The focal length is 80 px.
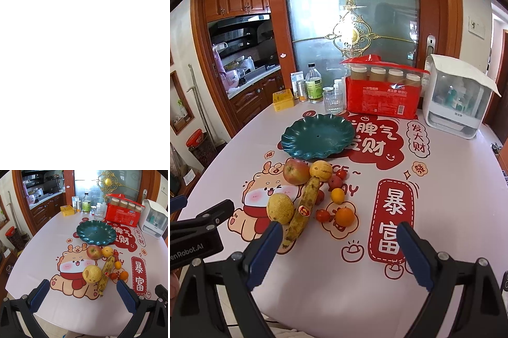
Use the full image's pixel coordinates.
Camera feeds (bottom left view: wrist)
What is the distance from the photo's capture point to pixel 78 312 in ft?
0.75

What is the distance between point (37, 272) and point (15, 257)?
3.828ft

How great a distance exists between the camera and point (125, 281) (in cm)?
29.8

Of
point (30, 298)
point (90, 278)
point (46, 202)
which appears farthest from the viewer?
point (46, 202)

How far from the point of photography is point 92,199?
24.39 inches

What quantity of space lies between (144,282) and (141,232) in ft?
1.46

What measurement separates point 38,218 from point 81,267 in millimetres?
1411

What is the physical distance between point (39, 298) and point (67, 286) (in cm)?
22.7

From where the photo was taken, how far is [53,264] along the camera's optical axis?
0.34 meters

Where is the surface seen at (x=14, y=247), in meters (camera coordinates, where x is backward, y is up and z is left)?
(-1.020, 0.134, 1.247)

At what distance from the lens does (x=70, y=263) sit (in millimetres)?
351

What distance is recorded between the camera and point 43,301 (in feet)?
0.80

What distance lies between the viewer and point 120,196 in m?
0.42

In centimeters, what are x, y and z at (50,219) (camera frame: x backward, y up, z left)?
(-60.3, 30.1, 28.9)

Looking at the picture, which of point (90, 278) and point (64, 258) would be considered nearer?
point (90, 278)

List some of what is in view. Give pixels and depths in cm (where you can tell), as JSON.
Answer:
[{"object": "kumquat", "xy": [118, 265], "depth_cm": 31.8}, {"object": "small yellow fruit", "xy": [107, 251], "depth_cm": 33.7}, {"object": "white appliance", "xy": [153, 224]}, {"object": "empty dark green scalloped plate", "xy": [96, 233], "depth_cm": 46.4}, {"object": "spotted banana", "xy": [106, 273], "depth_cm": 27.8}, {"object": "red apple", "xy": [93, 252], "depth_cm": 32.6}]

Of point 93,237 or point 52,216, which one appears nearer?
point 93,237

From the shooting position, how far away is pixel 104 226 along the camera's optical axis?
1.651ft
